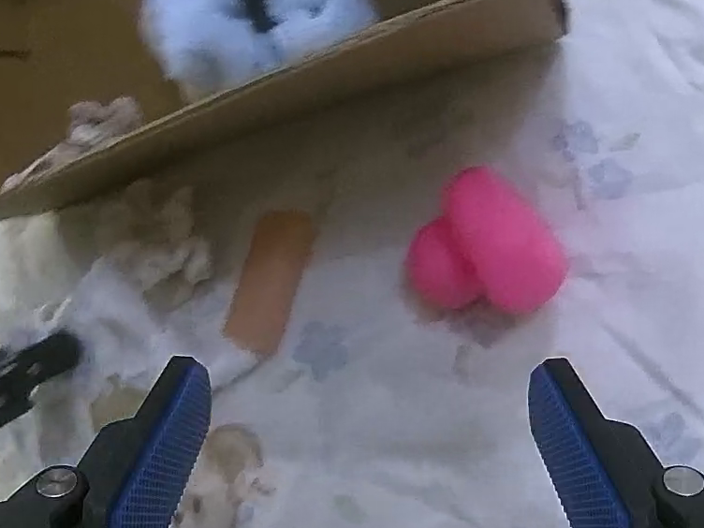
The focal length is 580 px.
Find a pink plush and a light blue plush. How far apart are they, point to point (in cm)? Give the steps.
Pink plush: pixel (489, 245), depth ≈ 15.4 cm
Light blue plush: pixel (192, 18), depth ≈ 18.5 cm
Difference across the image ≈ 12.2 cm
Depth difference = 18.5 - 15.4 = 3.1 cm
Straight-line distance = √(difference across the image² + depth difference²) = √(12.2² + 3.1²) = 12.6 cm
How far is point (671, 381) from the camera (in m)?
0.151
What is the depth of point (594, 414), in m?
0.091
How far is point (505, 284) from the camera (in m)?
0.155
